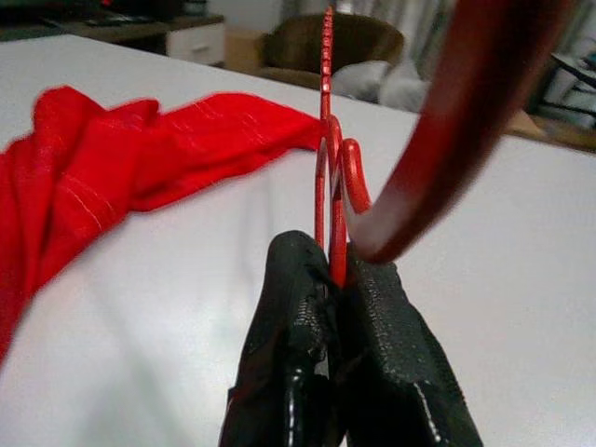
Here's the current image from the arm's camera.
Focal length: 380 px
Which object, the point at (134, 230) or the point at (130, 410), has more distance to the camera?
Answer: The point at (134, 230).
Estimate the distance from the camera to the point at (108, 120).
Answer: 325 mm.
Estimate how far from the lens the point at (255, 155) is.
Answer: 405 mm.
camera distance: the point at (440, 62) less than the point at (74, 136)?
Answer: Yes.
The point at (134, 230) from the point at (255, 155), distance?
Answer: 163 mm.
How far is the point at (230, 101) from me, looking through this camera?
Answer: 509 mm.
